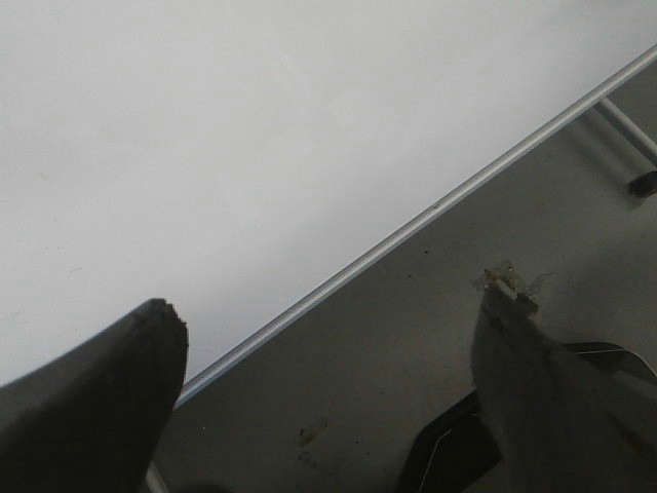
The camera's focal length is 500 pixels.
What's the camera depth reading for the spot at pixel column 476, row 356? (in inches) 4.3 inches
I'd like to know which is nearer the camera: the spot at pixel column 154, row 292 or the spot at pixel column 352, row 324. the spot at pixel column 154, row 292
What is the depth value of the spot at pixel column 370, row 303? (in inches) 44.8 inches
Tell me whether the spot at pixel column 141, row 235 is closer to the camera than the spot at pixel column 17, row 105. no
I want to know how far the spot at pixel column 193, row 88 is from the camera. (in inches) 12.4 inches
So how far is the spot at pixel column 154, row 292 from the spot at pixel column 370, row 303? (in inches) 31.6 inches
